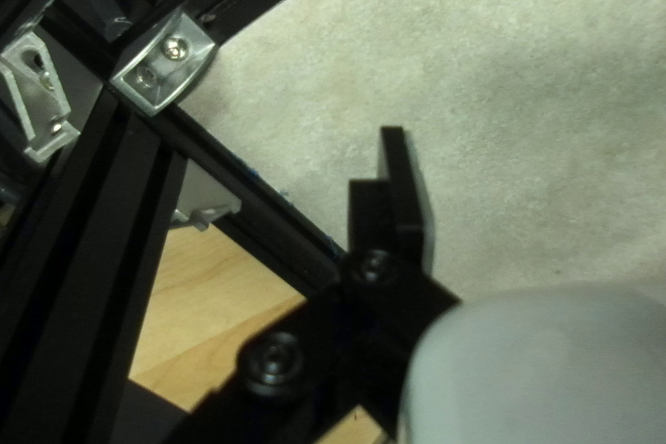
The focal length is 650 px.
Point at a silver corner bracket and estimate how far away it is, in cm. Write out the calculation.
Pixel: (164, 60)
Opposite edges: (127, 97), (199, 26)
Span in the image = √((199 - 127)² + (97 - 26)²) = 101 px
Real span ≈ 3.5 cm
Distance from the camera = focal length × real span / span in the image = 650 × 3.5 / 101 = 22.5 cm
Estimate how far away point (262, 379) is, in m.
0.092
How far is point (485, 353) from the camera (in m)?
0.074
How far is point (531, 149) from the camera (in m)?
0.262
